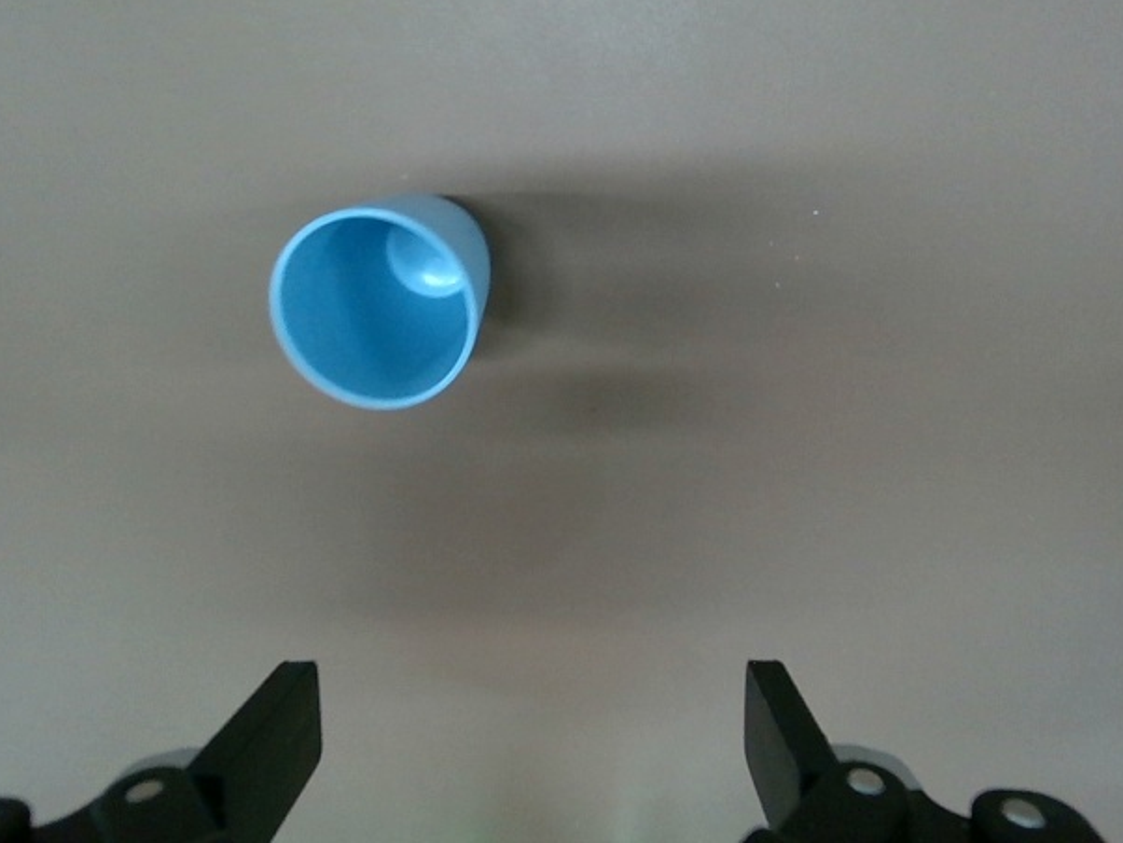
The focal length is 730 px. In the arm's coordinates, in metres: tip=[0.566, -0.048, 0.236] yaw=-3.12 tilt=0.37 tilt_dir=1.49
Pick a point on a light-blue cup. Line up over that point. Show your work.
Light-blue cup: at (377, 293)
Spot straight below the gripper: (575, 320)
Offset right in the picture ≈ -0.095 m
Offset up in the picture ≈ 0.022 m
Picture right, in the arm's axes = (cos(yaw), sin(yaw)) = (cos(-3.12), sin(-3.12)) = (-1.000, -0.022)
Picture up, in the arm's axes = (-sin(yaw), cos(yaw)) = (0.022, -1.000)
Move = offset right · picture right + offset up · picture up = -0.095 · (-1.000, -0.022) + 0.022 · (0.022, -1.000) = (0.095, -0.020) m
Goal = tip + move = (0.566, -0.048) + (0.095, -0.020) = (0.661, -0.068) m
Length of the move = √(0.095² + (-0.020)²) = 0.097 m
Already lined up (within 0.02 m)? 0.097 ≥ 0.02, so no
